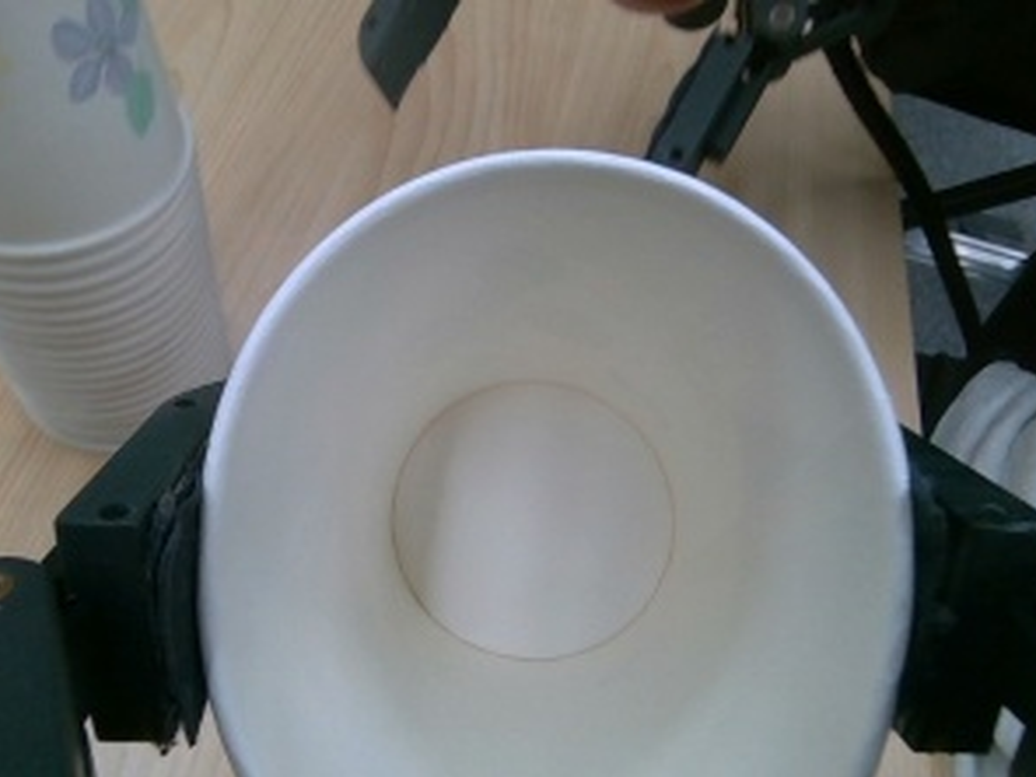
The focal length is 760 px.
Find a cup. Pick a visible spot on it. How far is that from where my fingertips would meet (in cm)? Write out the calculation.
Where the fingertips would meet: pixel (499, 464), depth ≈ 11.2 cm
Cup: pixel (544, 526), depth ≈ 11.6 cm
Ahead = object depth − fingertip depth = 11.6 − 11.2 = 0.4 cm
Right of the fingertips ≈ 0.7 cm
Down from the fingertips ≈ 1.0 cm
Total distance = √(ahead² + right² + down²) = √(0.4² + 0.7² + 1.0²) = 1.3 cm
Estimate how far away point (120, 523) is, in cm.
6.5
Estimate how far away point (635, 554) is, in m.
0.110
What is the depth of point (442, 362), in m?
0.101
